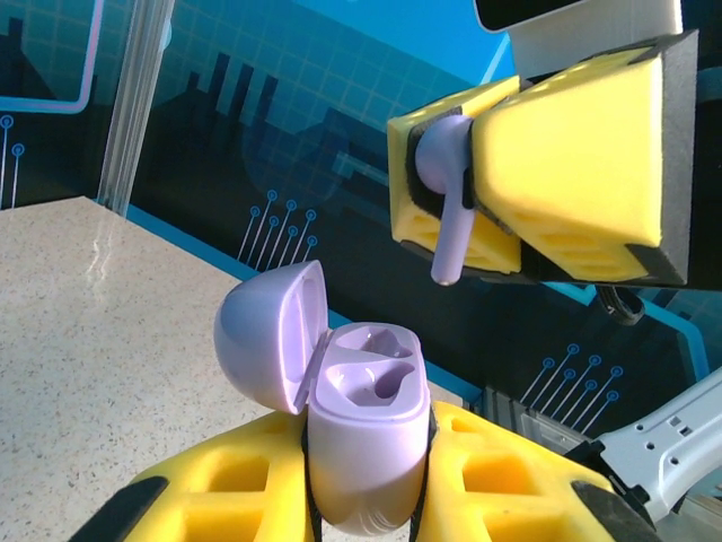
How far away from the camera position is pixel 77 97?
25.07 inches

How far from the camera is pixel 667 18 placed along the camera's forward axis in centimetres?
13.4

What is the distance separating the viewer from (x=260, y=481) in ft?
0.229

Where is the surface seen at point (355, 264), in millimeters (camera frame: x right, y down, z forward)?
(-8, -9, 722)

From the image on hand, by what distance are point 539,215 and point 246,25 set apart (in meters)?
0.704

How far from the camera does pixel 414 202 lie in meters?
0.090

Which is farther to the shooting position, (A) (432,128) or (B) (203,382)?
(B) (203,382)

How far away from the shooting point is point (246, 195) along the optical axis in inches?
28.95

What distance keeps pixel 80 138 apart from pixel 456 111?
75.5 centimetres

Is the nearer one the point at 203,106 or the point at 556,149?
the point at 556,149

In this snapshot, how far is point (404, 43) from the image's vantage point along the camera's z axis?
1.995ft

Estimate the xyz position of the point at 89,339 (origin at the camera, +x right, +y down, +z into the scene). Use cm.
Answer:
(-29.2, 7.4, 46.8)

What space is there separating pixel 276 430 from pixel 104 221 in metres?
0.734

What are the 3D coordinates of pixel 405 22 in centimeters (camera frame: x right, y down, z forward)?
(6.1, -34.1, 60.0)

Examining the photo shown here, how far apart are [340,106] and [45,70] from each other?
396 millimetres

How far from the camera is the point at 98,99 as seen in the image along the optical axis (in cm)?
67.2

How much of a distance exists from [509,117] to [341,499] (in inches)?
2.74

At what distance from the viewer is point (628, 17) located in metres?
0.136

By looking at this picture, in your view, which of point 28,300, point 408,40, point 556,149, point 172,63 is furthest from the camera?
point 172,63

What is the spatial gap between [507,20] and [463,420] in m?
0.131

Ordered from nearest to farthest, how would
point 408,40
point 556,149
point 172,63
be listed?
point 556,149 → point 408,40 → point 172,63

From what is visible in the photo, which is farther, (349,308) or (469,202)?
(349,308)

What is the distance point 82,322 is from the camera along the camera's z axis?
0.486 metres
